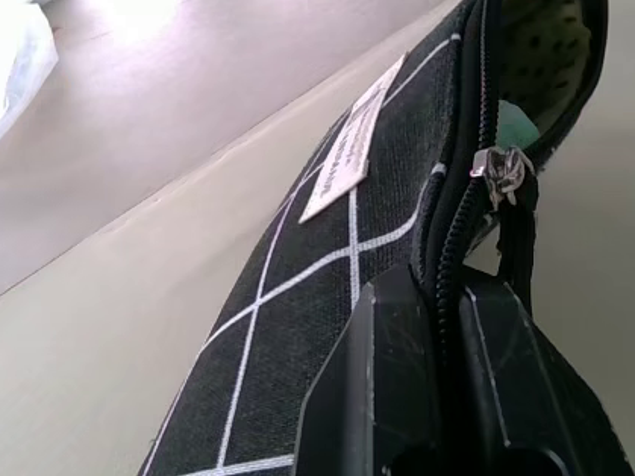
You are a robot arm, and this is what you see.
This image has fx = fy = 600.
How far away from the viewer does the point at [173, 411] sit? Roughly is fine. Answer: 15 centimeters
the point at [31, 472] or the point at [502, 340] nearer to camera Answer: the point at [502, 340]
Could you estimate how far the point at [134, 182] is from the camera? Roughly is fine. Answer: 25 centimeters
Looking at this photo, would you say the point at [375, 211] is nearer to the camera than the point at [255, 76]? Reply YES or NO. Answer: YES
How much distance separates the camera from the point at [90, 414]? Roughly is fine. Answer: 17 centimeters
